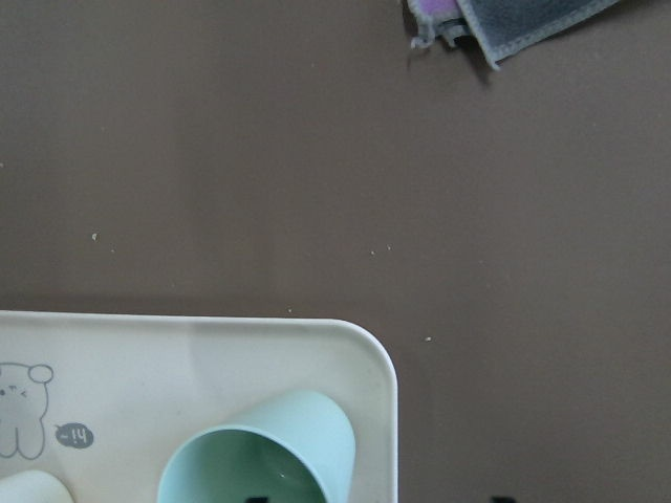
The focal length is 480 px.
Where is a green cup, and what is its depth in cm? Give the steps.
Position in the image: (312, 434)
Endpoints: (180, 446), (354, 446)
Size in the image = 354 - 180 = 174 px
Actual size: about 8.7 cm
Distance = focal length * actual size / size in the image = 480 * 8.7 / 174 = 24.0 cm
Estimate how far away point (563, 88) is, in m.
0.23
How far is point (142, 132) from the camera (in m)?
0.29
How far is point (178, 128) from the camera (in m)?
0.28
